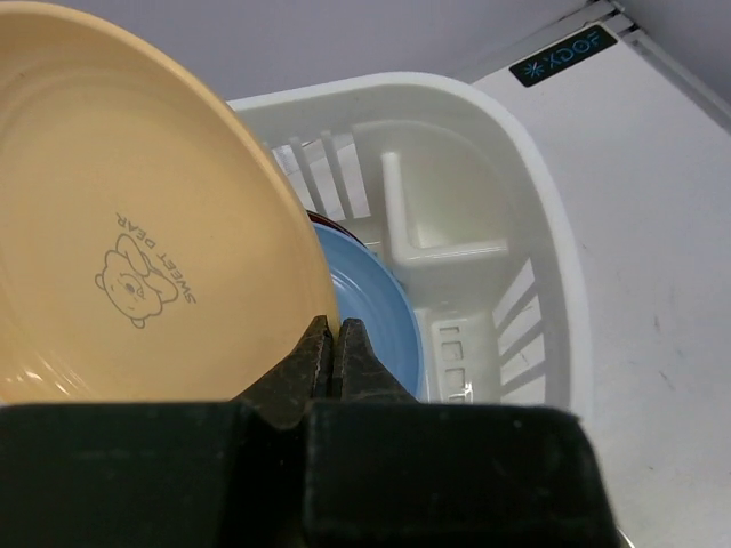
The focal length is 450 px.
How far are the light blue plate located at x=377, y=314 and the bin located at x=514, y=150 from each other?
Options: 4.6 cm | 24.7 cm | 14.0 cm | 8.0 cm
14.0 cm
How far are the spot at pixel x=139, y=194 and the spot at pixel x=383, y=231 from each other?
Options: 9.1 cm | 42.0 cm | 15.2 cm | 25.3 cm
25.3 cm
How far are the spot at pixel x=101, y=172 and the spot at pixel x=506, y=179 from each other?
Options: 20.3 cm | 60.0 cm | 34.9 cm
20.3 cm
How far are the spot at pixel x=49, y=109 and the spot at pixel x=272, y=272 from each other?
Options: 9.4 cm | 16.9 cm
9.4 cm
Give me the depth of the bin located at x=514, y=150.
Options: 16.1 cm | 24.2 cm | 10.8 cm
24.2 cm
